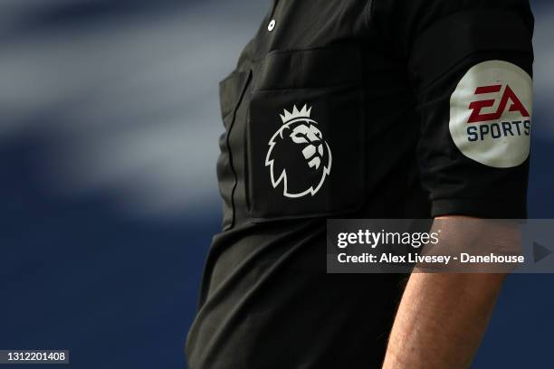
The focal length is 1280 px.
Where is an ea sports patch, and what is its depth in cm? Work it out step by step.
Location: (492, 114)
Opposite edges: (492, 166), (493, 61)
Span in the image = √((493 − 492)² + (166 − 61)²) = 105 px
Actual span ≈ 8.5 cm
Depth = focal length × actual span / span in the image = 1280 × 8.5 / 105 = 103.6 cm
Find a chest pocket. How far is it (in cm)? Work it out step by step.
Location: (306, 135)
Opposite edges: (293, 218), (317, 50)
Span in the image = √((317 − 293)² + (218 − 50)²) = 170 px
Actual span ≈ 15.1 cm
Depth = focal length × actual span / span in the image = 1280 × 15.1 / 170 = 113.7 cm
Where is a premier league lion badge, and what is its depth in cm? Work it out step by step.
Location: (299, 155)
Opposite edges: (295, 106), (299, 197)
Span in the image = √((299 − 295)² + (197 − 106)²) = 91 px
Actual span ≈ 8.2 cm
Depth = focal length × actual span / span in the image = 1280 × 8.2 / 91 = 115.3 cm
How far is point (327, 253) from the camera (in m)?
1.122
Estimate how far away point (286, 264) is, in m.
1.130
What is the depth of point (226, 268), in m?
1.214
